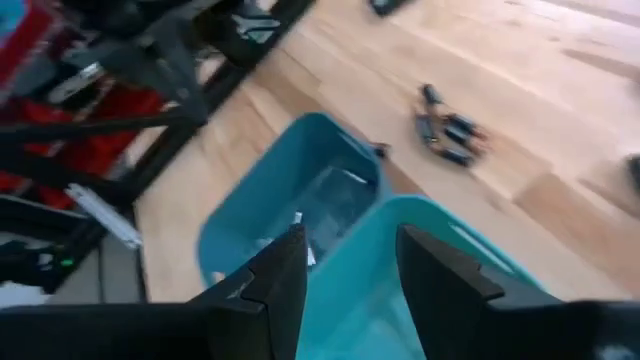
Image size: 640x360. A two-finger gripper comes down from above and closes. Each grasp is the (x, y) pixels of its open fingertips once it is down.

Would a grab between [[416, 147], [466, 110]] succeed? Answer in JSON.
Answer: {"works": true}

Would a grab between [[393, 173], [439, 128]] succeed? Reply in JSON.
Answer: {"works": false, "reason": "finger_hits_object"}

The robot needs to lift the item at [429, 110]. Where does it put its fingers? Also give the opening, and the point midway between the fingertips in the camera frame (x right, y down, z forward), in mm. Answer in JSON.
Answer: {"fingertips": [[415, 150], [467, 108]], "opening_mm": 65, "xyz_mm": [118, -52, 333]}

